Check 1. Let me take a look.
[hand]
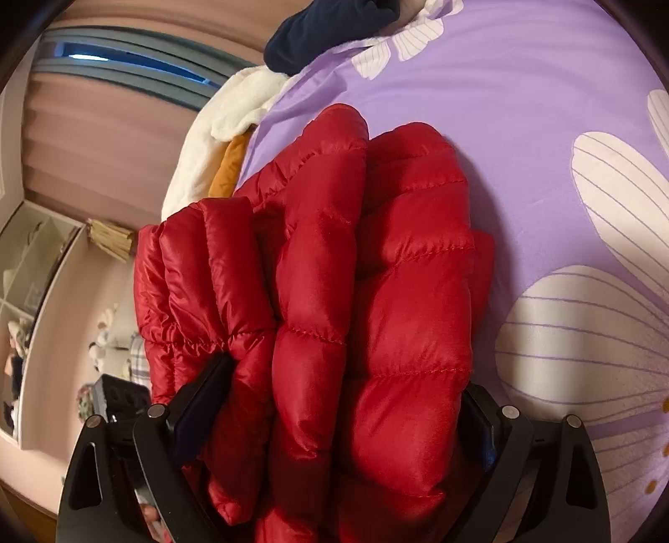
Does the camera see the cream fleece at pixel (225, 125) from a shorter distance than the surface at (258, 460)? No.
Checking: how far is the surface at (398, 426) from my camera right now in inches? Approximately 2.5 inches.
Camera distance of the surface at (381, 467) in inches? The depth is 2.5 inches.
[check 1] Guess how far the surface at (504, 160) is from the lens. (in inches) 3.9 inches.
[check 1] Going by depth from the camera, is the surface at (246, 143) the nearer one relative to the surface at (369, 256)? No.
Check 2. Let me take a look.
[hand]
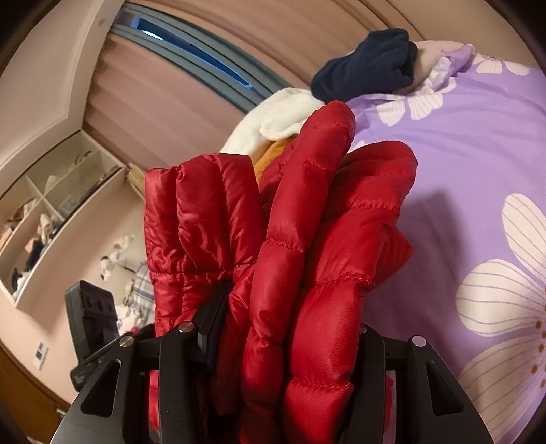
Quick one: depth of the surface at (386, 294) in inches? 6.5 inches from the camera.
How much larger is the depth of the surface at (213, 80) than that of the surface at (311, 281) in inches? My estimate is 36.6 inches.
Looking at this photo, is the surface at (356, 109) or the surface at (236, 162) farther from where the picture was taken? the surface at (356, 109)
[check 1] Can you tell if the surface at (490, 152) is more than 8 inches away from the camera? No.
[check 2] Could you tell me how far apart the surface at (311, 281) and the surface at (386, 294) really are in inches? Somewhere around 5.0 inches.
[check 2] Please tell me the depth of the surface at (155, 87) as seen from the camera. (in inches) Its depth is about 41.3 inches.
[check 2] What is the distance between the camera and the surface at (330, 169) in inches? Roughly 3.4 inches.
